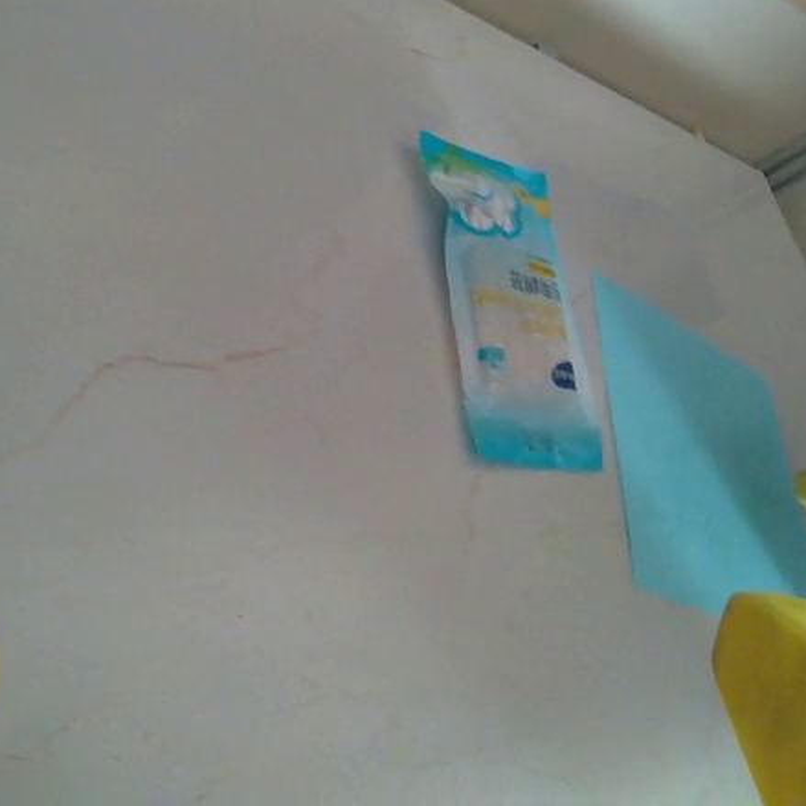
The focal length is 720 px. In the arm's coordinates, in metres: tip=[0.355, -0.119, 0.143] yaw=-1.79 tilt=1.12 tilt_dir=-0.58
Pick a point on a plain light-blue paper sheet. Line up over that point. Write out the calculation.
Plain light-blue paper sheet: at (715, 516)
Where the gripper would land: (57, 717)
Error right in the image: about 0.348 m
Error up in the image: about 0.121 m
Image right, in the arm's axes = (cos(yaw), sin(yaw)) = (cos(-1.79), sin(-1.79)) = (-0.217, -0.976)
Image up, in the arm's axes = (-sin(yaw), cos(yaw)) = (0.976, -0.217)
Move = error right * image right + error up * image up = 0.348 * (-0.217, -0.976) + 0.121 * (0.976, -0.217) = (0.043, -0.366) m
Target = tip + move = (0.355, -0.119) + (0.043, -0.366) = (0.398, -0.485) m
Distance to move = sqrt(0.043^2 + (-0.366)^2) = 0.369 m
Lined up to begin with (within 0.02 m)? 0.369 >= 0.02, so no
